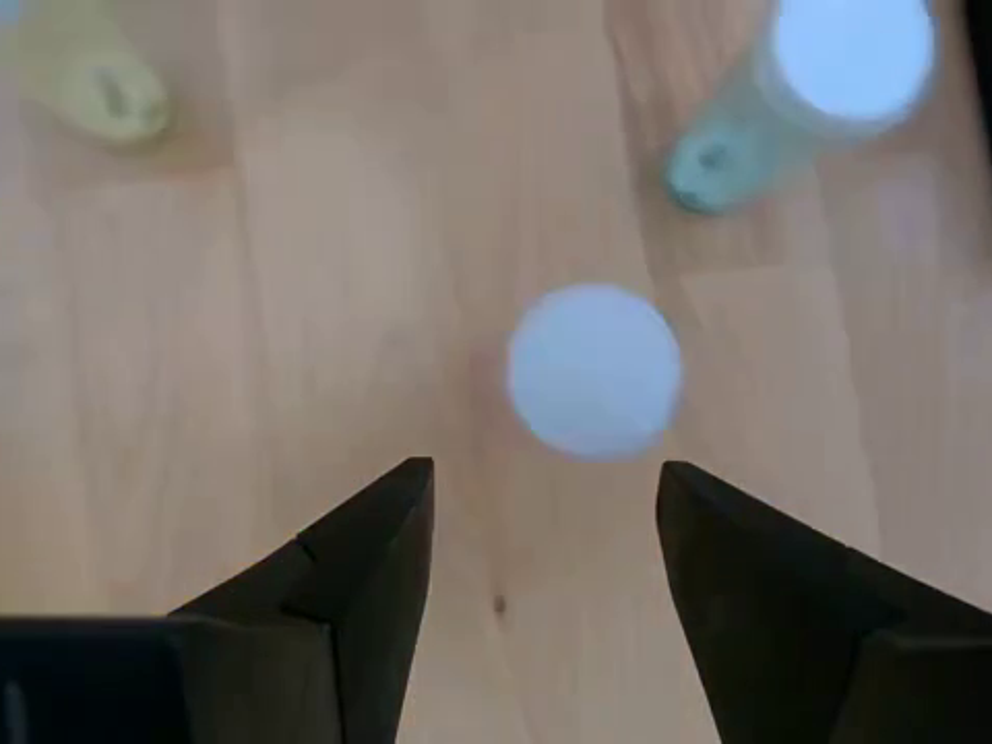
Question: Would the gripper's fingertips need to travel 5cm or less in a straight line to reach the white cap at (850, 44)?
Answer: No.

Question: Does the distance from the fingertips to the small bottle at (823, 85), in a straight line, come to at most 10cm?
Answer: Yes.

